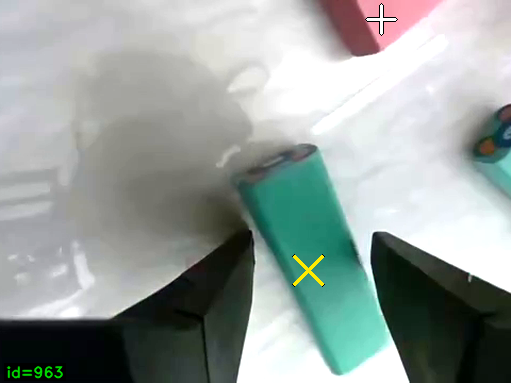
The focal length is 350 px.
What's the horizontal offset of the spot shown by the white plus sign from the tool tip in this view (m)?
0.019 right
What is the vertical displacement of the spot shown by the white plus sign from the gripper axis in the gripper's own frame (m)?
0.067 up
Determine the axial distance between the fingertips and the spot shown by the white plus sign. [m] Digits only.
0.009
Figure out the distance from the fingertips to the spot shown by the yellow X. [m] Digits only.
0.010
